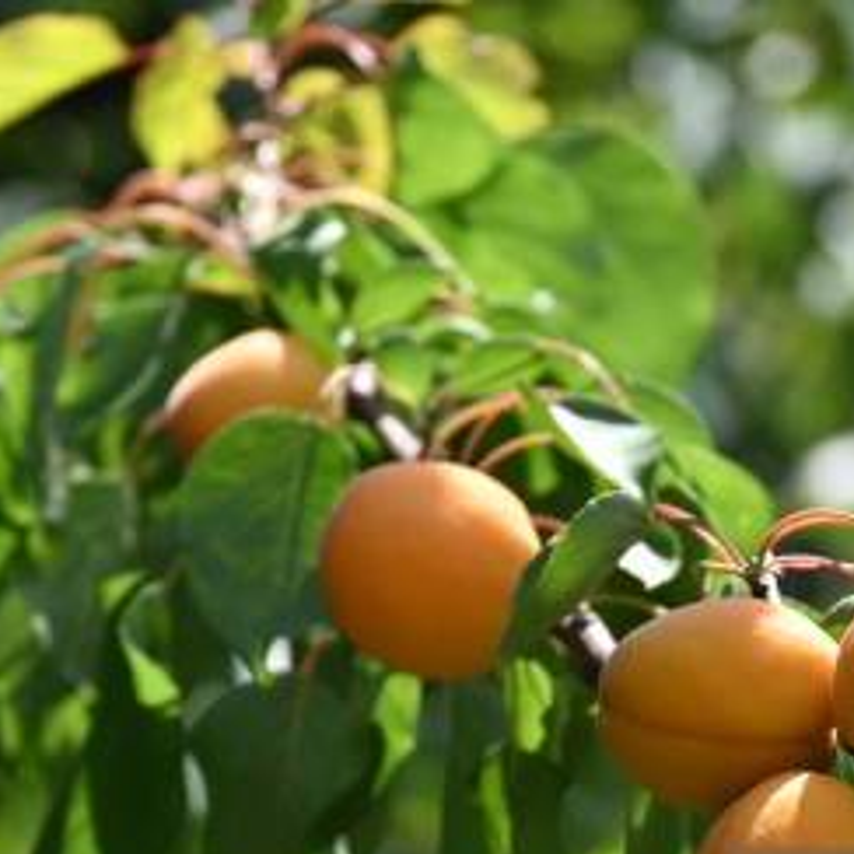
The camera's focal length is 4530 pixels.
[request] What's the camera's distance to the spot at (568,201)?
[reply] about 99.1 centimetres
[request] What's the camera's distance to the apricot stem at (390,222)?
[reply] about 96.1 centimetres
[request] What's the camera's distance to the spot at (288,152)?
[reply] about 101.2 centimetres
